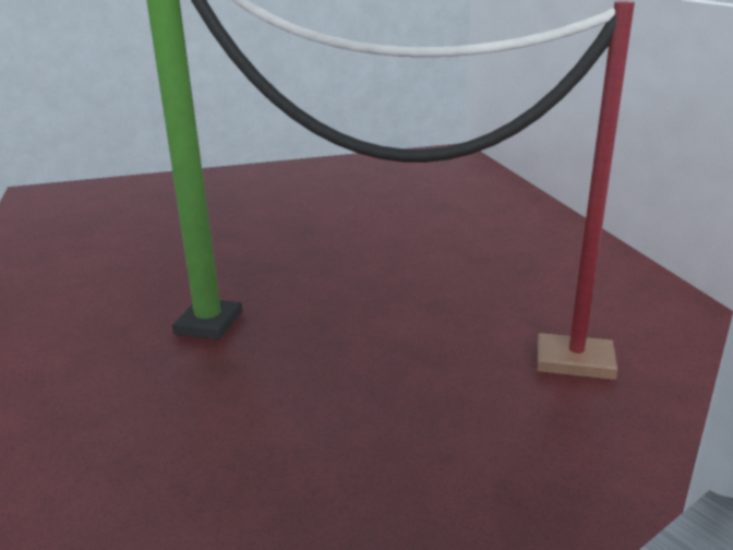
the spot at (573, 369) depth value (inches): 25.0
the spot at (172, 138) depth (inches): 25.2
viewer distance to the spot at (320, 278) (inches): 32.9
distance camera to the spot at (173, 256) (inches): 35.5
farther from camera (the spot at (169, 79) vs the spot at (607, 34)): spot at (169, 79)
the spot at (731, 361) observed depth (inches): 8.7
